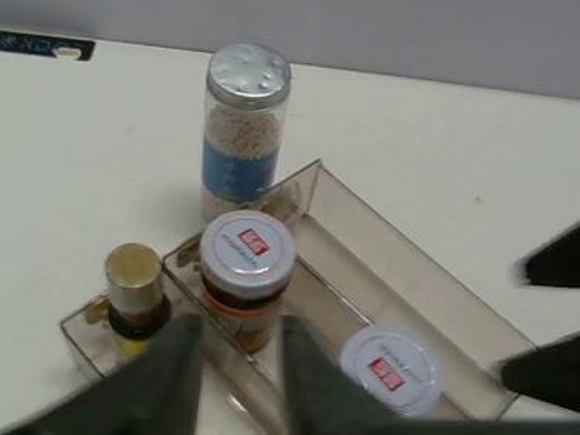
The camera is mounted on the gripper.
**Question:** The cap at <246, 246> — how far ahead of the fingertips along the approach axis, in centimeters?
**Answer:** 17.0

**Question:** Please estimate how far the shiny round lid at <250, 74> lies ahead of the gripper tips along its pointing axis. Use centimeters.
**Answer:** 27.5

